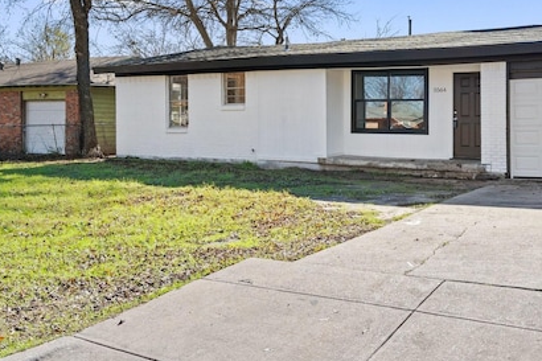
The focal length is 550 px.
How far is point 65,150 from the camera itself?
20808mm

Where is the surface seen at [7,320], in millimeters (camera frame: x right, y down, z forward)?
(-1863, 987, 4176)

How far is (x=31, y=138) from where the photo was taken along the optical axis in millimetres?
22684

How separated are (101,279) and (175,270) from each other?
62 centimetres

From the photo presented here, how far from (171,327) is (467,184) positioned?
816 centimetres

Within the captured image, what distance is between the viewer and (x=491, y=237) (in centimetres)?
568

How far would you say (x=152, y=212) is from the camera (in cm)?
809

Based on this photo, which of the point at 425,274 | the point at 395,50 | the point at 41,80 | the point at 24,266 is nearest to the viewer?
the point at 425,274

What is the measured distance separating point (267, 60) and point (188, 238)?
26.4 ft

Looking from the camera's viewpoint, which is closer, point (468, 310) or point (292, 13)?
point (468, 310)

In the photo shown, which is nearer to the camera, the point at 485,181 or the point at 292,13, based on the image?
the point at 485,181

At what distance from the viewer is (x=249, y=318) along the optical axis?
12.6ft

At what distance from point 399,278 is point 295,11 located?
2295 cm

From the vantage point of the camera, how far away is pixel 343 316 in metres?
3.70

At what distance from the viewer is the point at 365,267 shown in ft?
15.6

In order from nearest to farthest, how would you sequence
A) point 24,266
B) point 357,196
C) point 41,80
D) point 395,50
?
point 24,266, point 357,196, point 395,50, point 41,80

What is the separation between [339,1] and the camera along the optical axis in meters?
25.1

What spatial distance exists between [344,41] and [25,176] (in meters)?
8.66

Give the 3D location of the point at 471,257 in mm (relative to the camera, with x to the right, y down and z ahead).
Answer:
(1831, 702, 4931)

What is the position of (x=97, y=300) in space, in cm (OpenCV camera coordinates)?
(-133, 92, 447)

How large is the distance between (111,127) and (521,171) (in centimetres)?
1567

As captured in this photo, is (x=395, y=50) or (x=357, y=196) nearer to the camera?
(x=357, y=196)

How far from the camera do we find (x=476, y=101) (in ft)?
39.3
